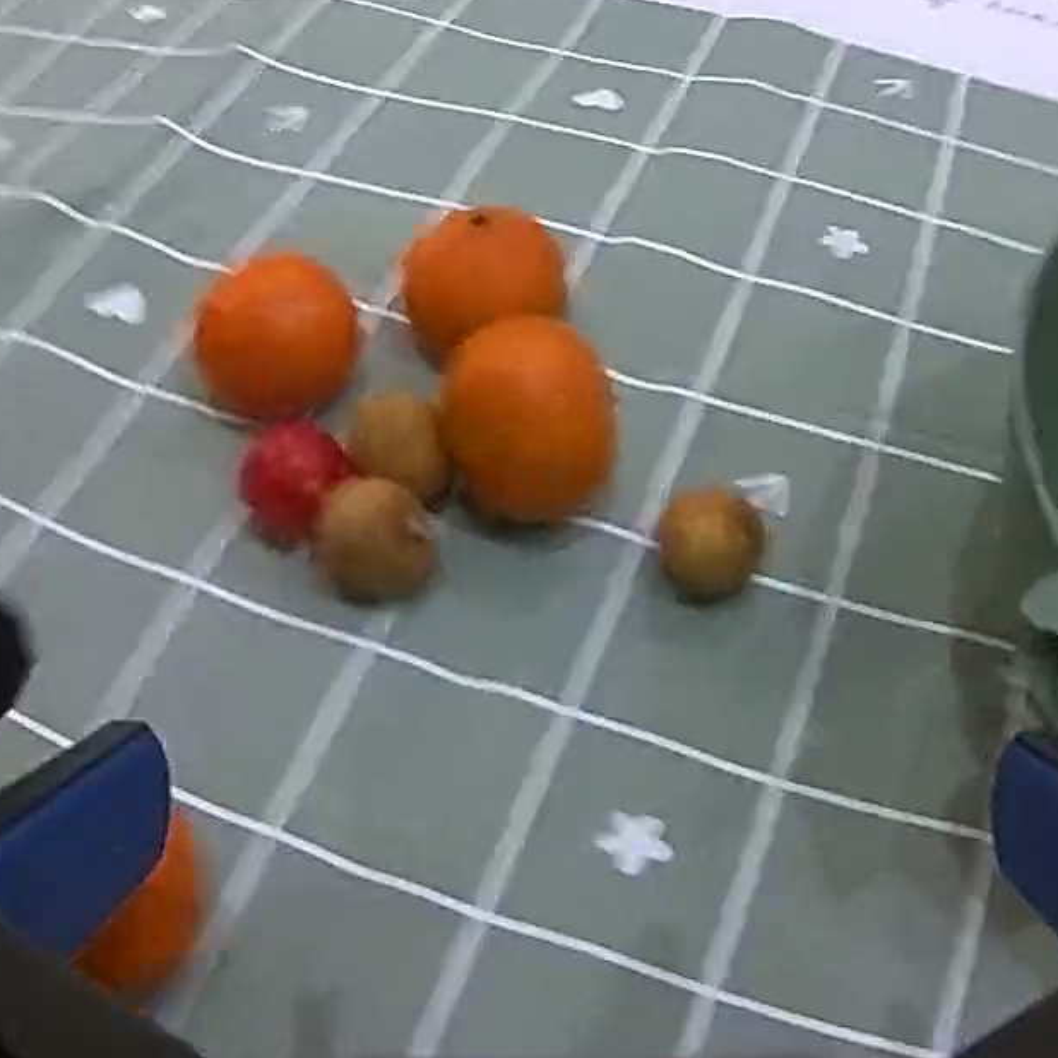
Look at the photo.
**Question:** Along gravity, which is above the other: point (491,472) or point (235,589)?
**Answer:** point (491,472)

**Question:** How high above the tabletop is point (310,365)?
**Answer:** roughly 2.0 cm

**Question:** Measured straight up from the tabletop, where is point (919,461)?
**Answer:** roughly 0.0 cm

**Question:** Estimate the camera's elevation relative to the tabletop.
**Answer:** roughly 24.6 cm

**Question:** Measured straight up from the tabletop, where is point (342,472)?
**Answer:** roughly 1.8 cm

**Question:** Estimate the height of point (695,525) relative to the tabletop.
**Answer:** roughly 1.8 cm

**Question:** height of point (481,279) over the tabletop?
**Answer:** roughly 2.8 cm

